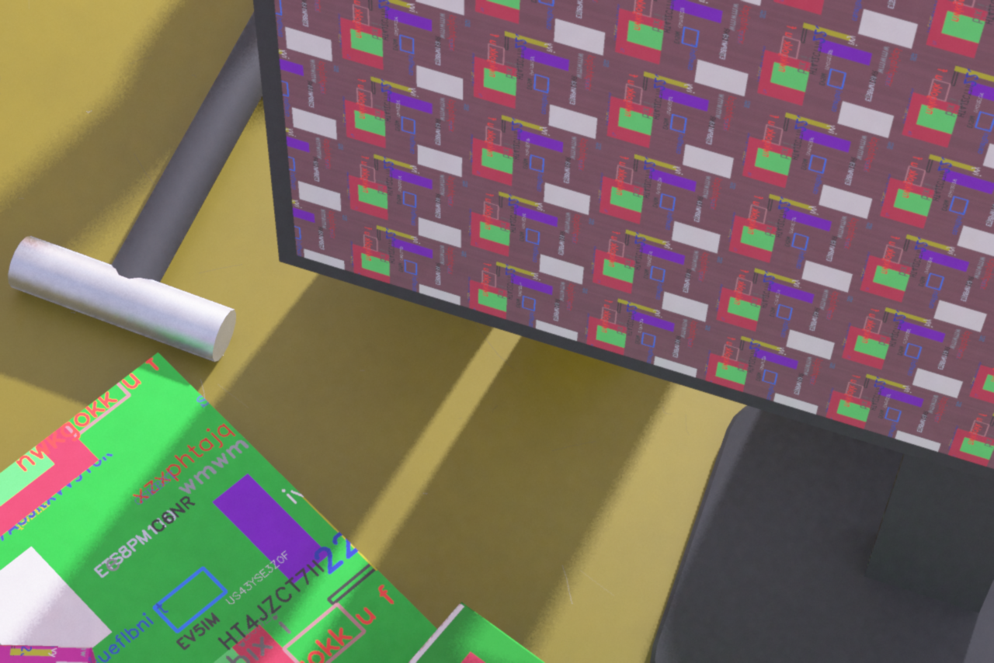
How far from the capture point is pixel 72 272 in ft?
4.181

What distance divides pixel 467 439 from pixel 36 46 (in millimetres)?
323

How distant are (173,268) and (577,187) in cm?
35.8

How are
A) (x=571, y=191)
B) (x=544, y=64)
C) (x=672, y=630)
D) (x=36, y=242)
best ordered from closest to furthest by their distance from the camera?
1. (x=544, y=64)
2. (x=571, y=191)
3. (x=672, y=630)
4. (x=36, y=242)

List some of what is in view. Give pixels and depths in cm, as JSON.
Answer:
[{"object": "hammer", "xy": [158, 230], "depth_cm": 128.9}]

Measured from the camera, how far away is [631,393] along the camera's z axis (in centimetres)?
127.7

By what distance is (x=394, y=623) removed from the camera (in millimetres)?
1200

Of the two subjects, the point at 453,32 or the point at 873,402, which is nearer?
the point at 453,32

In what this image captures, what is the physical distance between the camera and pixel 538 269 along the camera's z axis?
41.98 inches

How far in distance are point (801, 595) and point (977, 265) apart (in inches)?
11.59

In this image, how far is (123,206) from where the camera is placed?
132.5cm

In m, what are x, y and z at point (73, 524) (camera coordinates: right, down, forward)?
(-0.197, 0.090, 1.223)

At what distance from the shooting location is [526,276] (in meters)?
1.075

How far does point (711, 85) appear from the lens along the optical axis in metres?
0.923

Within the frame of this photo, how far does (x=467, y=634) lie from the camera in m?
1.112

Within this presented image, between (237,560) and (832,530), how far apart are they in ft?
0.912

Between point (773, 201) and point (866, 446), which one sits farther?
point (866, 446)

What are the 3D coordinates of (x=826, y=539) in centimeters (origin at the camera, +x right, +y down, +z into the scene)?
(15.4, 9.8, 122.8)
